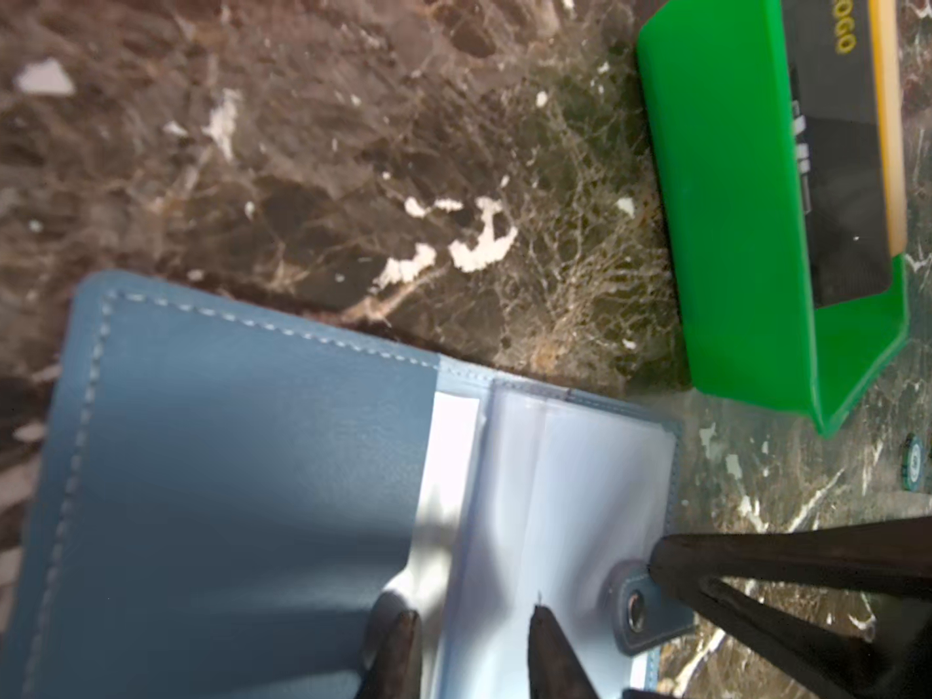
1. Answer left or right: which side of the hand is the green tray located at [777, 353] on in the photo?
right
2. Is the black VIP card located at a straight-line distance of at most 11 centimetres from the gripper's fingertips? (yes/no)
no
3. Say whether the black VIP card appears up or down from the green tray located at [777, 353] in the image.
up
